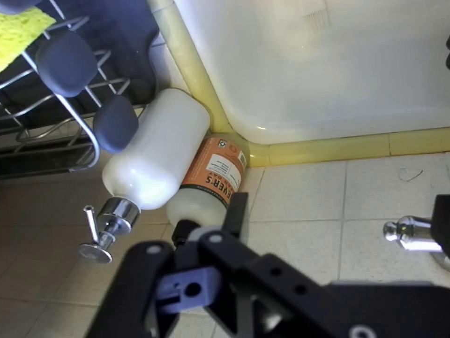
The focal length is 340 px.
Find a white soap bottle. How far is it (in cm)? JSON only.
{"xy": [144, 172], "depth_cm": 31.9}
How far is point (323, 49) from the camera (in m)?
0.496
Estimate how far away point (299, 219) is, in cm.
37.7
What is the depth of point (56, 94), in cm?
26.9
